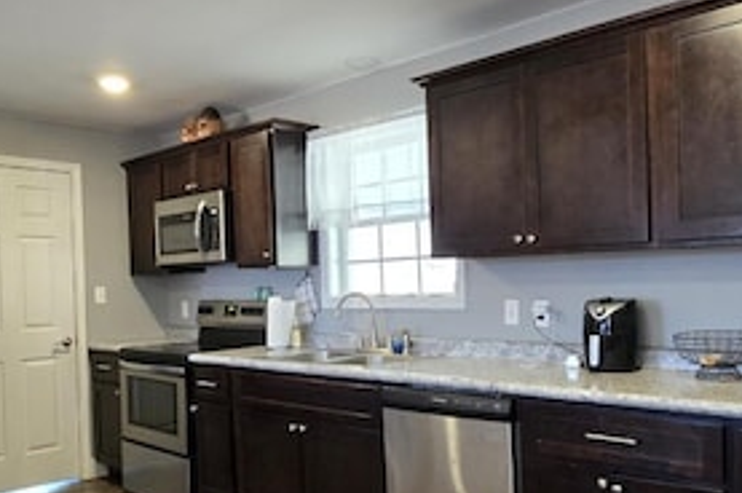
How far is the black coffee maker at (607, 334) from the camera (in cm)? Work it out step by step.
Edge pixels: (609, 297), (609, 372)
Physical size ~ 28.8 cm
Size in the image = 372 - 297 = 75 px
Focal length ~ 730 px
Depth = focal length * physical size / size in the image = 730 * 28.8 / 75 = 280.3 cm
